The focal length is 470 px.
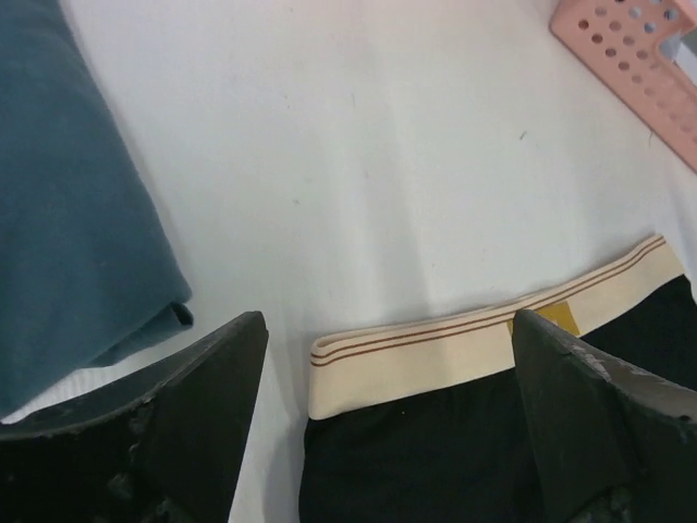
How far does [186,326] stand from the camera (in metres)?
0.187

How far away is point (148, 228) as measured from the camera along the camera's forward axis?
190 mm

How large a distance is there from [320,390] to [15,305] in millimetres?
123

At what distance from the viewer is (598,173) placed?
326 mm

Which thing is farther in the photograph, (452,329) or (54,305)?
(452,329)

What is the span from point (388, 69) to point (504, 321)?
16.4cm

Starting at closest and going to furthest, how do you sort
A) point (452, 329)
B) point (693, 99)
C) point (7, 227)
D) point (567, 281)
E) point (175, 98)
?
point (7, 227) < point (175, 98) < point (452, 329) < point (567, 281) < point (693, 99)

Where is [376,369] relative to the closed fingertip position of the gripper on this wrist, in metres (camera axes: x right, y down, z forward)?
(0.001, 0.036, 0.090)

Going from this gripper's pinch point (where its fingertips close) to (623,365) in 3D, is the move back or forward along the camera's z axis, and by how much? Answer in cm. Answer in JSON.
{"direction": "back", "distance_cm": 5.5}

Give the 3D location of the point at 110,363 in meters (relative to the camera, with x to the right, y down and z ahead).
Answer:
(-0.095, 0.041, 0.197)

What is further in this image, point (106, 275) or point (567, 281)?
point (567, 281)

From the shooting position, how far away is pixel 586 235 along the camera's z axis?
310mm

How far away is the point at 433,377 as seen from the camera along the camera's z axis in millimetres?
248

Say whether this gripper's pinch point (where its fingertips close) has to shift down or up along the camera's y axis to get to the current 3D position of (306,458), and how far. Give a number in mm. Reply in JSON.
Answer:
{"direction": "down", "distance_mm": 70}

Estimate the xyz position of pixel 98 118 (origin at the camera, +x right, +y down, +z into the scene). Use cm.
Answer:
(-9.6, -5.6, 19.2)

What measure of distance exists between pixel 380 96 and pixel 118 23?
0.134 m

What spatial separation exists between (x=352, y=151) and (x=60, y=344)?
0.160 metres

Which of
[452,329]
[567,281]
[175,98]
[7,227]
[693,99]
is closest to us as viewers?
[7,227]

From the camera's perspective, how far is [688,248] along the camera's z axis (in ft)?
1.141

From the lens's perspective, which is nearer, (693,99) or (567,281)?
(567,281)

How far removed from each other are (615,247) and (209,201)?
271mm

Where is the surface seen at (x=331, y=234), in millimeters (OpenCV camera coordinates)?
(-8, -14, 245)

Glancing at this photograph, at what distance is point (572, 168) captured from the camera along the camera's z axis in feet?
1.042

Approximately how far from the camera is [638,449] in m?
0.068

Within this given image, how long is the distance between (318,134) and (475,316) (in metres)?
0.132

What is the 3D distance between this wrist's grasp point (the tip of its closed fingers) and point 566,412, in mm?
63

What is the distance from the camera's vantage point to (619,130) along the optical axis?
1.127 feet
